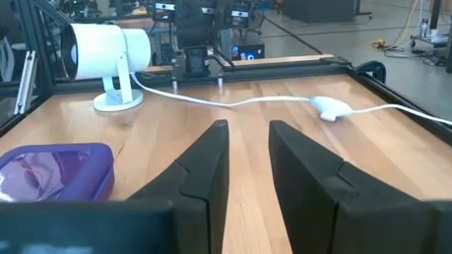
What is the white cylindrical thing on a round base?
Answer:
It looks like a small white lamp.
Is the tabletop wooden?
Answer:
Yes, it looks like light wood.
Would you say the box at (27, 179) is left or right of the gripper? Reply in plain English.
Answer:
Hmm, left.
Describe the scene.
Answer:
A black gripper reaches over a light wooden tabletop with a dark frame around it. A white lamp stands at the back left with its cord running across the table, and a purple container sits at the left edge. Behind the table are more equipment and cables on a grey floor.
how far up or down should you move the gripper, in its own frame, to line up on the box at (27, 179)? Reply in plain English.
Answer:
I'd say 16.2cm down.
